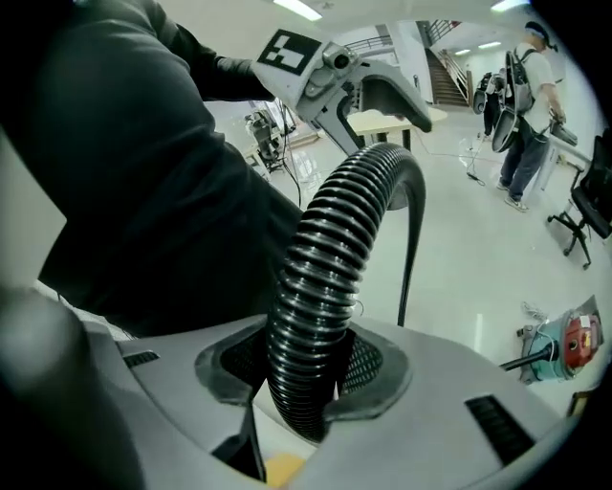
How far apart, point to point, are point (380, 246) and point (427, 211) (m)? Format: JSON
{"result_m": 0.587}
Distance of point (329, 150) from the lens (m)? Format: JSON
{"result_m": 2.805}
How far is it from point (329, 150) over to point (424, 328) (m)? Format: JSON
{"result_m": 3.310}
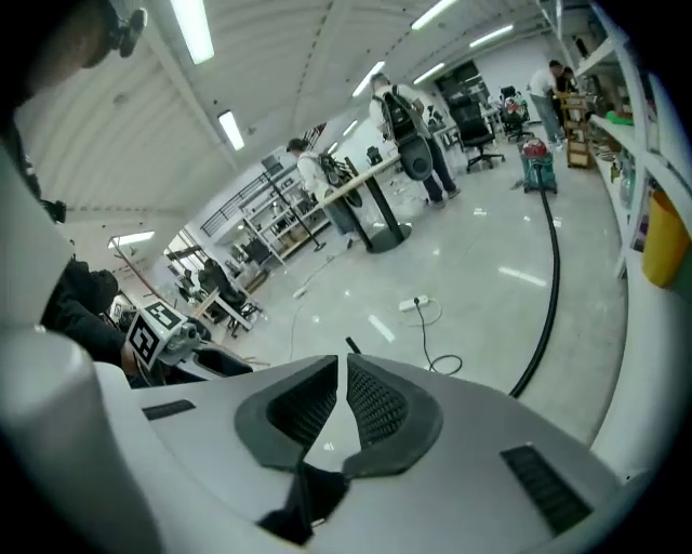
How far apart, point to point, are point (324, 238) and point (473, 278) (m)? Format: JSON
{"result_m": 3.110}
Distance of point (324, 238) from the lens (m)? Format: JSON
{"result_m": 3.601}
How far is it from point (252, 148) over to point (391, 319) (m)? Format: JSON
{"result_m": 4.885}
